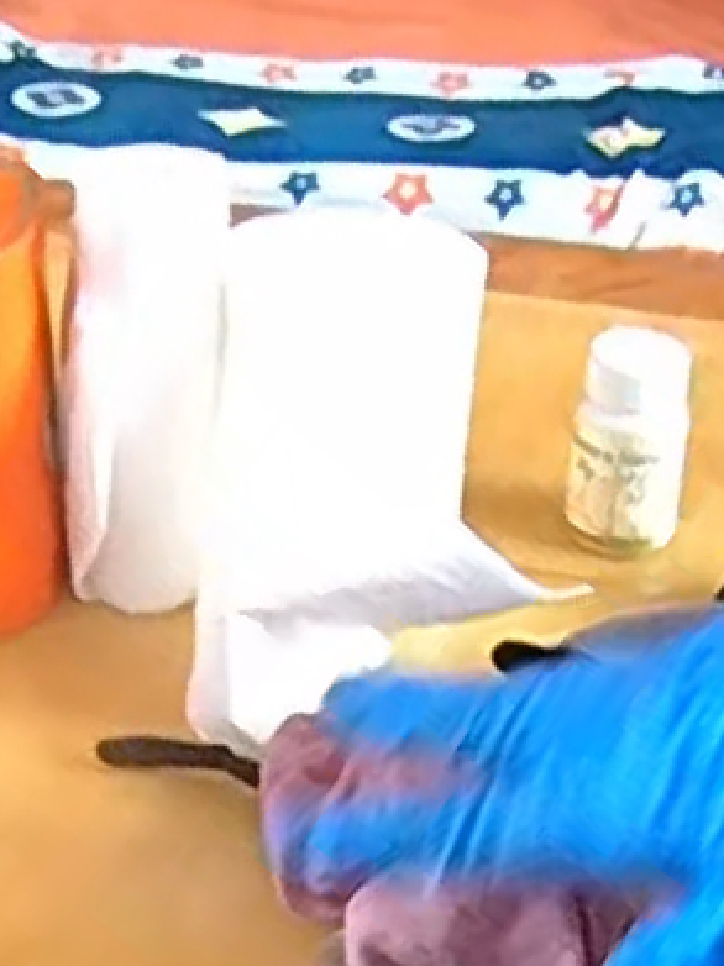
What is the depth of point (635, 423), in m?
0.65
